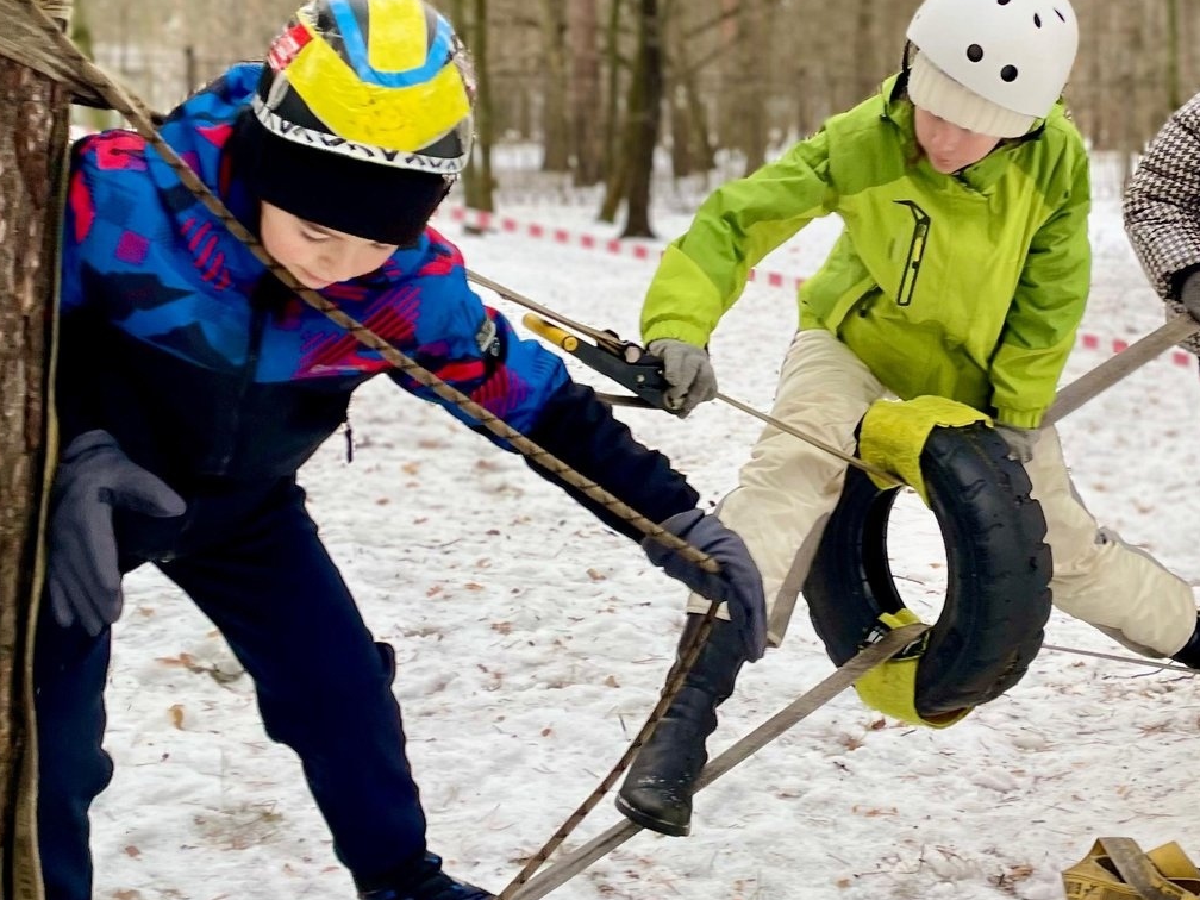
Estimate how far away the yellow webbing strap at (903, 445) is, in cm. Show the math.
Endpoints: (967, 405), (900, 483)
Actual size ~ 17.5 cm
Size in the image = sqrt((967 - 900)**2 + (483 - 405)**2) = 103 px
Focal length ~ 1660 px
Depth = focal length * actual size / size in the image = 1660 * 17.5 / 103 = 282.0 cm
